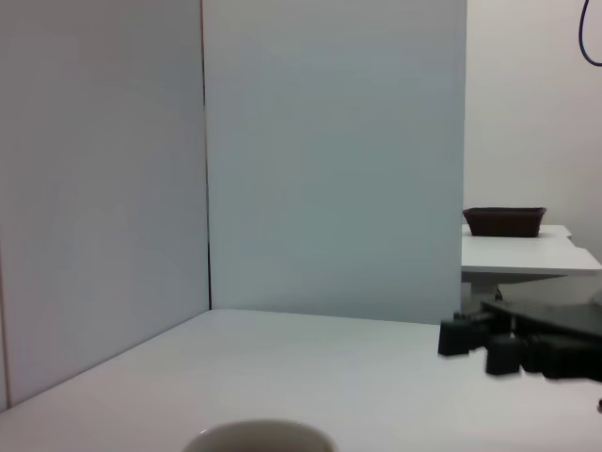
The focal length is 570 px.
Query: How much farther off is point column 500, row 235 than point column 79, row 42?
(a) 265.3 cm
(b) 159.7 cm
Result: (b)
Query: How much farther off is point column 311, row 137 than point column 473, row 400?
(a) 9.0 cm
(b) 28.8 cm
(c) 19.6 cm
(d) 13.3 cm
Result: (b)
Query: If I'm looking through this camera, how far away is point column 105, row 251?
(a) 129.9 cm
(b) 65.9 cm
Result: (b)
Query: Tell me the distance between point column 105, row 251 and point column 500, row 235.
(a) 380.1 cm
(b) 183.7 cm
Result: (b)
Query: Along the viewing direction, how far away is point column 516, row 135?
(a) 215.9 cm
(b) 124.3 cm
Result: (a)
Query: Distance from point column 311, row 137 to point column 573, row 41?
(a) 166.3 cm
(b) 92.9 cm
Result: (a)
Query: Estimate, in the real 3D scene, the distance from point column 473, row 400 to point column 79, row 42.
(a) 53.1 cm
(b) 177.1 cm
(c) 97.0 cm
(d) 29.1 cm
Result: (a)
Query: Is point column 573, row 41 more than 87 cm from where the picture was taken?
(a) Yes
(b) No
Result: (a)
